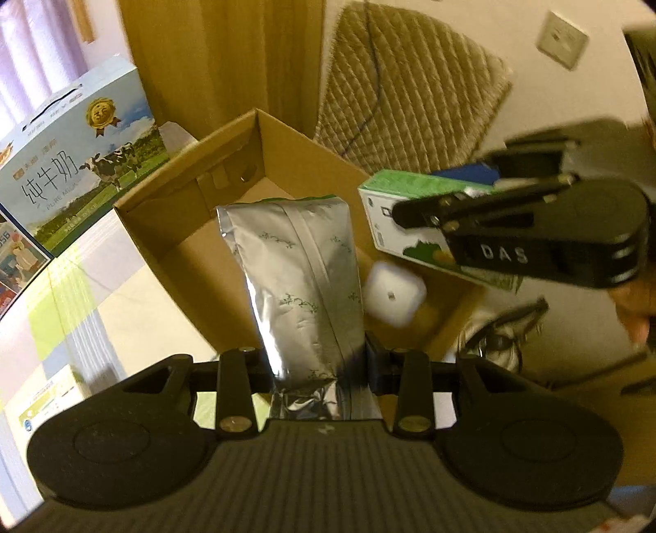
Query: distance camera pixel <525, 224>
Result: Along the camera's viewing axis, pixel <525, 224> is 3.8 in out.
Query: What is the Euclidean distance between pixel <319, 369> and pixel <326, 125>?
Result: The real-world distance between pixel <319, 369> and pixel <326, 125> is approximately 31.7 in.
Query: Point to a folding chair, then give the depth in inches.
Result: I don't see the folding chair anywhere in the frame.
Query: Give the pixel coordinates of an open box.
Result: <263, 135>
